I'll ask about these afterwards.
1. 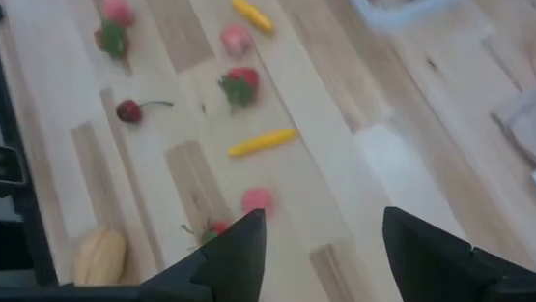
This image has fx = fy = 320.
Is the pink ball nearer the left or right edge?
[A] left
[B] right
A
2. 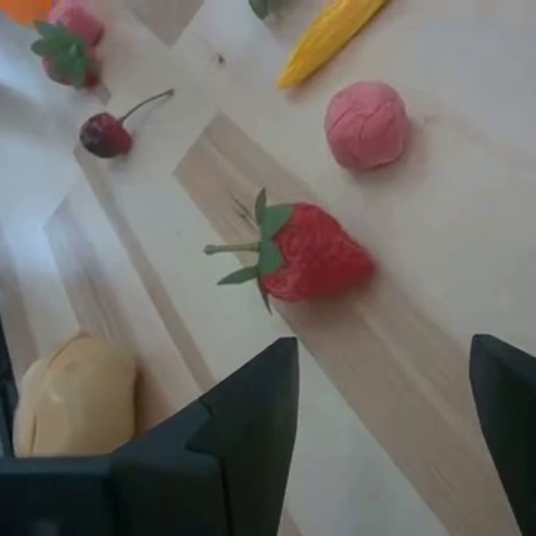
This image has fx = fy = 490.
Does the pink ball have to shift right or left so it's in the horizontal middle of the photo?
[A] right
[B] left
B
